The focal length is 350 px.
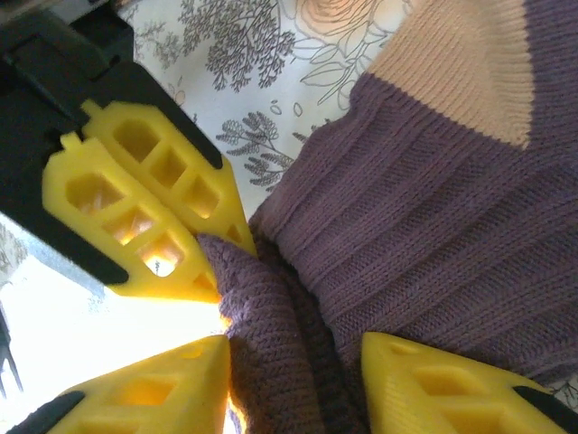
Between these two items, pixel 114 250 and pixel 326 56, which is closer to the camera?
pixel 114 250

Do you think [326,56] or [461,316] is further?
[326,56]

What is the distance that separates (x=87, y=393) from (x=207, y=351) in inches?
0.96

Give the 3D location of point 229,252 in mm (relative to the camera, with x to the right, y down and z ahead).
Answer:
(-18, 10, 101)

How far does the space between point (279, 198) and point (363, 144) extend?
31 mm

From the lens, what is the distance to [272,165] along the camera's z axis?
13.5cm

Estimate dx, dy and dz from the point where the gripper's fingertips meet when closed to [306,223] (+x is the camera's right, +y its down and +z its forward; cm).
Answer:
(0.3, -3.4, 1.0)

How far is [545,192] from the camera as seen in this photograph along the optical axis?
0.075m

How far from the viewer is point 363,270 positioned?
91 millimetres

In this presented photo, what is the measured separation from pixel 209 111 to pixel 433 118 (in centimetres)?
10.3

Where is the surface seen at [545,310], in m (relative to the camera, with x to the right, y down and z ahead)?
(0.052, 0.019, 0.072)

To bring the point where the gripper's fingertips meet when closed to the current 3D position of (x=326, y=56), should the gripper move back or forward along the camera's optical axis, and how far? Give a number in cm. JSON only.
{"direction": "forward", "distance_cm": 3.0}

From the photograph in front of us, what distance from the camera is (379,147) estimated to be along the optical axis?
9.3 centimetres

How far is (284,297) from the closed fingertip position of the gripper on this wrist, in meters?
0.014

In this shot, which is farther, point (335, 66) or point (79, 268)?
point (335, 66)

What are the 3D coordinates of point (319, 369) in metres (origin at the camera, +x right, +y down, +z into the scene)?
(0.007, 0.041, 0.094)

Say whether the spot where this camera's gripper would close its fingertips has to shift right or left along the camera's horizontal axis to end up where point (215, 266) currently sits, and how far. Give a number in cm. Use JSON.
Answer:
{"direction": "left", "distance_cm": 2.3}

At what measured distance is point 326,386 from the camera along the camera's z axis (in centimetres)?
9.2

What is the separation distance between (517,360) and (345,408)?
42mm

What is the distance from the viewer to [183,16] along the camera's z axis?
17.2 centimetres

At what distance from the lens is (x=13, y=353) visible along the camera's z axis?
0.277 meters

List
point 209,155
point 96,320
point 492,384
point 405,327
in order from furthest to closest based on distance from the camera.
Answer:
1. point 96,320
2. point 209,155
3. point 405,327
4. point 492,384

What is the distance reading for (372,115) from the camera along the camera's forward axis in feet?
0.313

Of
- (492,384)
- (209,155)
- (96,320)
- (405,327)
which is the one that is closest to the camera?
(492,384)

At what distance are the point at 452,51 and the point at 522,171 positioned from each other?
0.110 feet

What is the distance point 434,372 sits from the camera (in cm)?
7.1
